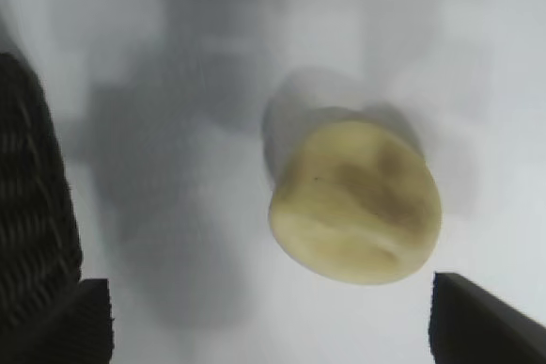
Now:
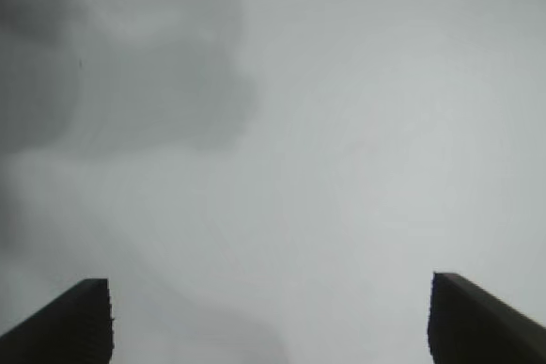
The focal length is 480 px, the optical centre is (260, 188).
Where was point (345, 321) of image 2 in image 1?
out of view
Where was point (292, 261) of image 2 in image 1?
out of view
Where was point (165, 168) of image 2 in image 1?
[358, 317]
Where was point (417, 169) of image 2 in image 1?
out of view
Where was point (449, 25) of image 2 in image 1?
out of view
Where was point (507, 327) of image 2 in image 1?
on the gripper
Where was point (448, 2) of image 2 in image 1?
out of view
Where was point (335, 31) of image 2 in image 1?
out of view
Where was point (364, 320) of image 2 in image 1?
out of view
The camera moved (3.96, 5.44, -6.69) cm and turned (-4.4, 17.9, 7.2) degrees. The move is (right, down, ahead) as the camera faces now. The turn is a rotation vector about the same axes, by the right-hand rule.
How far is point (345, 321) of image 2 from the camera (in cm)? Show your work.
In image 1: out of view, so can't triangulate
Depth ≈ 34.3 cm
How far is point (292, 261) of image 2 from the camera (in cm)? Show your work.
In image 1: out of view, so can't triangulate
Depth ≈ 32.9 cm
